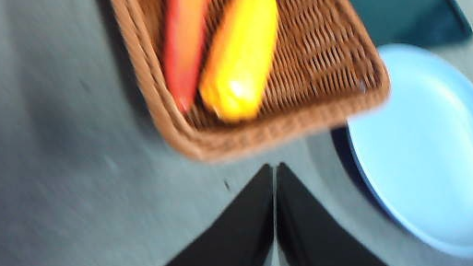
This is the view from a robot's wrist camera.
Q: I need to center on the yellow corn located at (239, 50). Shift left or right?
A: left
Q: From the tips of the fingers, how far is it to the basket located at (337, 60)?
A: 254mm
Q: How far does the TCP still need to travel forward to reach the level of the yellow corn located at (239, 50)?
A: 185mm
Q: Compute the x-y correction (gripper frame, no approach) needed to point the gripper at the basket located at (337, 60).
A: right: 54mm, down: 46mm
